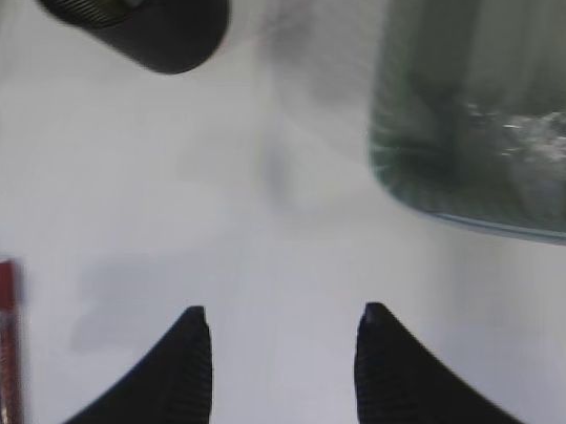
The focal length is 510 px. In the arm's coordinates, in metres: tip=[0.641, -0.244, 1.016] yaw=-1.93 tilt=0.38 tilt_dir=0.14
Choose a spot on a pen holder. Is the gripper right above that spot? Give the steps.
Pen holder: pixel (159, 15)
Going straight down, the gripper lands at: (337, 218)
Error right in the picture ≈ -0.088 m
Error up in the picture ≈ 0.113 m
Picture right, in the arm's axes = (cos(yaw), sin(yaw)) = (cos(-1.93), sin(-1.93)) = (-0.352, -0.936)
Picture up, in the arm's axes = (-sin(yaw), cos(yaw)) = (0.936, -0.352)
Move = error right × picture right + error up × picture up = -0.088 × (-0.352, -0.936) + 0.113 × (0.936, -0.352) = (0.137, 0.043) m
New position = tip + move = (0.641, -0.244) + (0.137, 0.043) = (0.778, -0.201) m
Length of the move = √(0.137² + 0.043²) = 0.144 m
Lined up (within 0.02 m)? 0.144 ≥ 0.02, so no
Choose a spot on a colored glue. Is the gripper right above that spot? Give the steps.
Colored glue: pixel (6, 351)
Going straight down, the gripper lands at: (337, 218)
Error right in the picture ≈ -0.233 m
Error up in the picture ≈ -0.096 m
Picture right, in the arm's axes = (cos(yaw), sin(yaw)) = (cos(-1.93), sin(-1.93)) = (-0.352, -0.936)
Picture up, in the arm's axes = (-sin(yaw), cos(yaw)) = (0.936, -0.352)
Move = error right × picture right + error up × picture up = -0.233 × (-0.352, -0.936) + (-0.096) × (0.936, -0.352) = (-0.008, 0.252) m
New position = tip + move = (0.641, -0.244) + (-0.008, 0.252) = (0.633, 0.008) m
Length of the move = √((-0.008)² + 0.252²) = 0.252 m
Lined up (within 0.02 m)? 0.252 ≥ 0.02, so no
